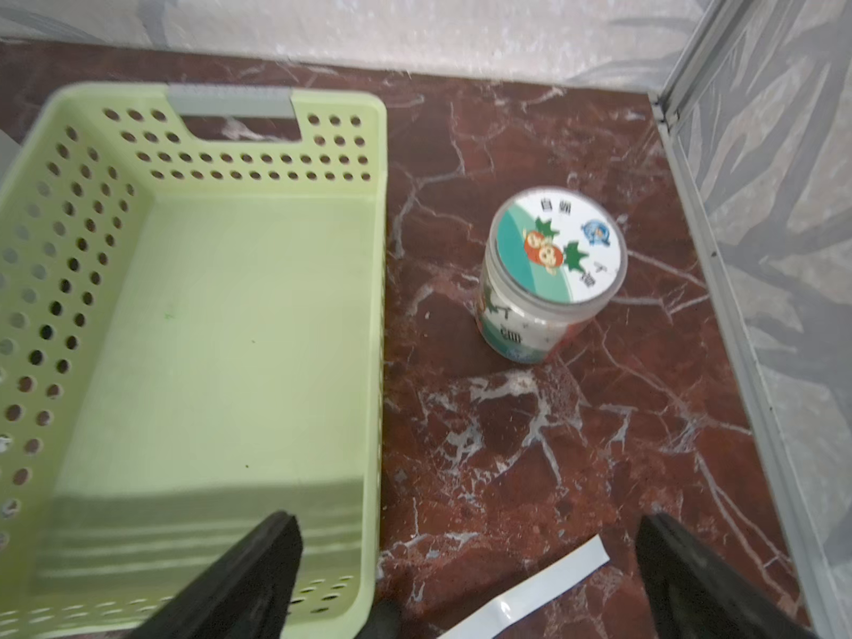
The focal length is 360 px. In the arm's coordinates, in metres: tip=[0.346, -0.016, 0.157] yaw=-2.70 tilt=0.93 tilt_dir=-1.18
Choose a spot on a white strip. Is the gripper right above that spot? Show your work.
White strip: pixel (545, 587)
Going straight down, the gripper lands at: (454, 520)
Error right in the image ≈ 0.057 m
Error up in the image ≈ -0.034 m
Image right, in the arm's axes = (cos(yaw), sin(yaw)) = (cos(-2.70), sin(-2.70)) = (-0.904, -0.427)
Image up, in the arm's axes = (-sin(yaw), cos(yaw)) = (0.427, -0.904)
Move = error right × image right + error up × image up = 0.057 × (-0.904, -0.427) + (-0.034) × (0.427, -0.904) = (-0.066, 0.006) m
Goal = tip + move = (0.346, -0.016) + (-0.066, 0.006) = (0.280, -0.010) m
Length of the move = √((-0.066)² + 0.006²) = 0.066 m
Lined up (within 0.02 m)? 0.066 ≥ 0.02, so no
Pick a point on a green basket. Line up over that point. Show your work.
Green basket: pixel (175, 262)
Going straight down, the gripper lands at: (454, 520)
Error right in the image ≈ -0.221 m
Error up in the image ≈ 0.164 m
Image right, in the arm's axes = (cos(yaw), sin(yaw)) = (cos(-2.70), sin(-2.70)) = (-0.904, -0.427)
Image up, in the arm's axes = (-sin(yaw), cos(yaw)) = (0.427, -0.904)
Move = error right × image right + error up × image up = -0.221 × (-0.904, -0.427) + 0.164 × (0.427, -0.904) = (0.270, -0.054) m
Goal = tip + move = (0.346, -0.016) + (0.270, -0.054) = (0.616, -0.070) m
Length of the move = √(0.270² + (-0.054)²) = 0.275 m
Lined up before moving (within 0.02 m)? 0.275 ≥ 0.02, so no
